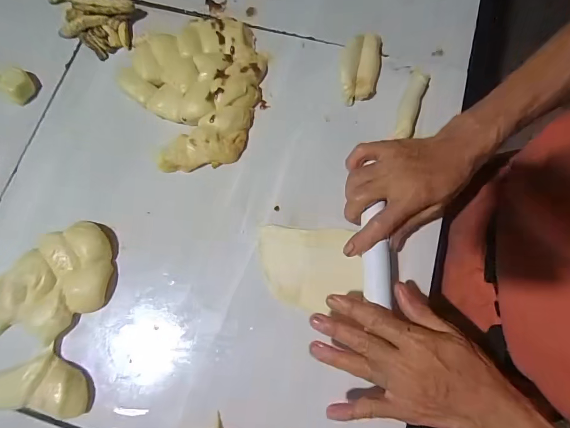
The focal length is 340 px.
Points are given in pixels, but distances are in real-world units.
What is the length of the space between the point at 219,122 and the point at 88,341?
27.4 centimetres

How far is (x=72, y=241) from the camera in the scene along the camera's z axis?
1.180ft

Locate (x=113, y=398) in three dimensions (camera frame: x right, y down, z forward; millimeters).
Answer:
(-170, 183, 334)

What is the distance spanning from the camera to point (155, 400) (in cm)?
34.1

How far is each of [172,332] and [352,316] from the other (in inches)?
7.51

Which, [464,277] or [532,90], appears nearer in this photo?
[532,90]

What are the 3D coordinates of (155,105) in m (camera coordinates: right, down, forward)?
(-0.156, -0.131, 0.407)

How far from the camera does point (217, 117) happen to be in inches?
15.33

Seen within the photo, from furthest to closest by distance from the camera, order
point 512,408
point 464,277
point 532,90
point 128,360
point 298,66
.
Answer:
point 298,66 → point 464,277 → point 128,360 → point 532,90 → point 512,408

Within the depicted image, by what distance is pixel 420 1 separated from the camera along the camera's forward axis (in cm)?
53.5

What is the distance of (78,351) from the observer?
0.346 meters

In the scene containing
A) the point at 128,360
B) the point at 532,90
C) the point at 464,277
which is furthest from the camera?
the point at 464,277

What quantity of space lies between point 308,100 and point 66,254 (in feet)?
1.079

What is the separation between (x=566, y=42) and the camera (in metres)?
0.310

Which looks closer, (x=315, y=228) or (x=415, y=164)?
(x=415, y=164)

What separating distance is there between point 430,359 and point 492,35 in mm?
591

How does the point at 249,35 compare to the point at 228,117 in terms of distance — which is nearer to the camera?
the point at 228,117

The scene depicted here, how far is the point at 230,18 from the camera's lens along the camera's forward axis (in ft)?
1.464

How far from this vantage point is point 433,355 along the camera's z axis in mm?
274

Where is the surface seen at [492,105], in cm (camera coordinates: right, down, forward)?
(20.0, -10.5, 32.5)

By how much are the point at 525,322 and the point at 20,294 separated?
0.482 meters

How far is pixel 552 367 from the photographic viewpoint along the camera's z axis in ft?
0.854

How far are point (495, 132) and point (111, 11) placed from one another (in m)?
0.476
